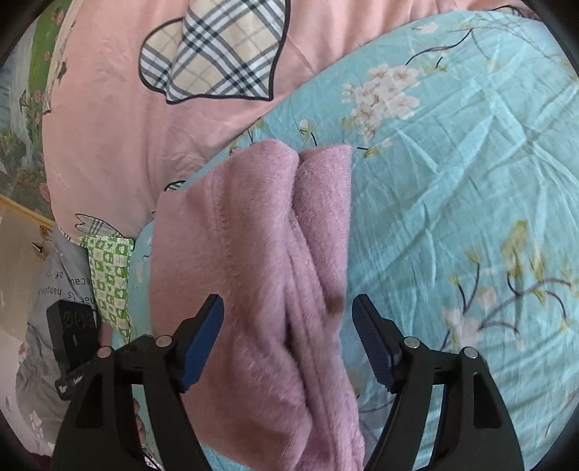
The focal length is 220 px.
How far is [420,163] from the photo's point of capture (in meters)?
0.109

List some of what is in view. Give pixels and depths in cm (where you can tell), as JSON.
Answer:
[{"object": "folded pink sweater", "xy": [253, 272]}, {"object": "bedsheet", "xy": [452, 217], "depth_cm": 9.3}]

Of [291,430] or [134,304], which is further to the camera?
[134,304]

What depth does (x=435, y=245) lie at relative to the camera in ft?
0.326

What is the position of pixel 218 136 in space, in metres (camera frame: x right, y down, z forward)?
(-0.092, -0.138, 0.264)

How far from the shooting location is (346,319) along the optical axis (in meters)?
0.134

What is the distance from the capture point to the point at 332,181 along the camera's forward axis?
0.131 meters

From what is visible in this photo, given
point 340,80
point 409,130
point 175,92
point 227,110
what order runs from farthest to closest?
point 227,110
point 175,92
point 340,80
point 409,130

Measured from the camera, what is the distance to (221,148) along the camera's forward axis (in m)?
0.280

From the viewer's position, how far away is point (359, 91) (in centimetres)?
14.4

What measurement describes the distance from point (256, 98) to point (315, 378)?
273 mm

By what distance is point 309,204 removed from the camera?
132mm

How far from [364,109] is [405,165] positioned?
0.059 m

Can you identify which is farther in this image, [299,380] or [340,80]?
[340,80]

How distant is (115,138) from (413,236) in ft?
1.211

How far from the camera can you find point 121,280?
20.71 inches

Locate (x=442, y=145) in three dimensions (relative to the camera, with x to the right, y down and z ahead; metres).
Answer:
(0.091, -0.056, 0.100)

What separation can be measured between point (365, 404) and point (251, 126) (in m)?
0.286
